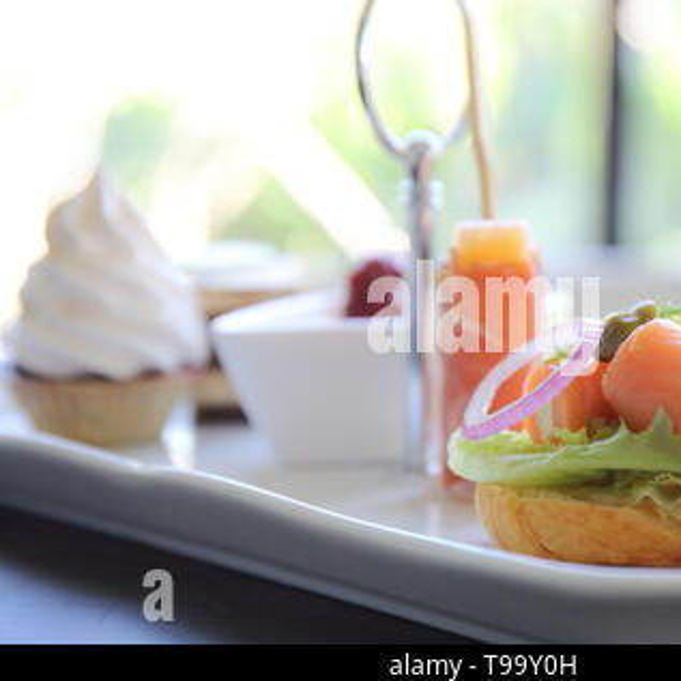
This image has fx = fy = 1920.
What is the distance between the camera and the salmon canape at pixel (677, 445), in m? 0.344 metres.
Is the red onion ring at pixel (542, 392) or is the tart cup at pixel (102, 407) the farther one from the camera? The tart cup.
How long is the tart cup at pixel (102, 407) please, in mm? 42 millimetres.
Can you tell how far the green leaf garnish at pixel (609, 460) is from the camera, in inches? 13.7 inches.
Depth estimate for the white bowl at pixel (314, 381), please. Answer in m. 0.470 metres.
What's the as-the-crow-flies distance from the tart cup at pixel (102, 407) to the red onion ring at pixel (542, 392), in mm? 169 millimetres.
